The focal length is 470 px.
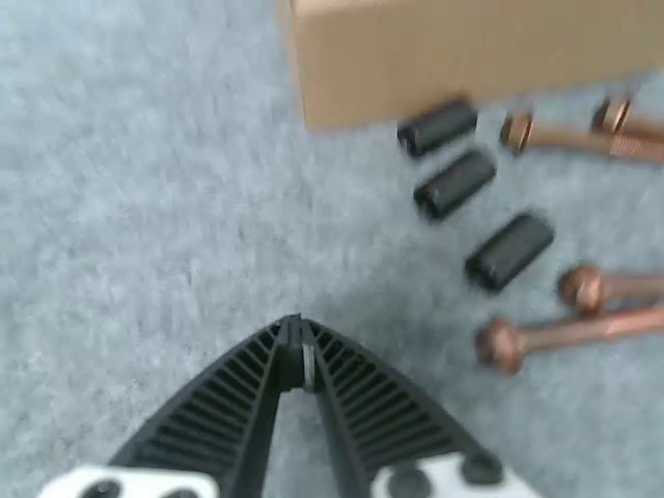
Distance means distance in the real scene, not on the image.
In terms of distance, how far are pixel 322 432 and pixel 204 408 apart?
0.284 ft

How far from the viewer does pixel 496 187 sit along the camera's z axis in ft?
0.706

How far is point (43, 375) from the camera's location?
18.0cm

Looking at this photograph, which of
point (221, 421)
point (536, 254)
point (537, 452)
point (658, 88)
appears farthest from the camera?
point (658, 88)

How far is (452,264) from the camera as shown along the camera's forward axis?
0.650ft

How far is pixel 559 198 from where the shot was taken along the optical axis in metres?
0.212

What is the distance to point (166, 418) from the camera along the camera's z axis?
0.292ft

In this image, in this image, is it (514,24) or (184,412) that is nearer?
(184,412)

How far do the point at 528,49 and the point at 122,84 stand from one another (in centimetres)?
20.4

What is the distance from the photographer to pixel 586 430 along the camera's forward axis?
168 millimetres

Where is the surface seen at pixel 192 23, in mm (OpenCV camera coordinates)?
(-81, -131, 274)

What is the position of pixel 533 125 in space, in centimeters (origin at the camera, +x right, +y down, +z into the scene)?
(9.1, -5.5, 21.1)

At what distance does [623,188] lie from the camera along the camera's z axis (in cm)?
21.3

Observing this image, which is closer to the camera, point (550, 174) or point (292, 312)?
point (292, 312)

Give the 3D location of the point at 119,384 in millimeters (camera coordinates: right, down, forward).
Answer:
(-80, 51, 178)

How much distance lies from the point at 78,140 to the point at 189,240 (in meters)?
0.086

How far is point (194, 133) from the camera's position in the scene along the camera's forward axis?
235 millimetres

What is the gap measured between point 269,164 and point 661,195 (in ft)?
0.589

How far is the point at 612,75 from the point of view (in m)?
0.237

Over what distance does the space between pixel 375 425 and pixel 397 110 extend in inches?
6.86

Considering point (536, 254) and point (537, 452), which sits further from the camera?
point (536, 254)

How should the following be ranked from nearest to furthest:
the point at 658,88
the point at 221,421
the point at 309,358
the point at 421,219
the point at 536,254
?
the point at 221,421, the point at 309,358, the point at 536,254, the point at 421,219, the point at 658,88
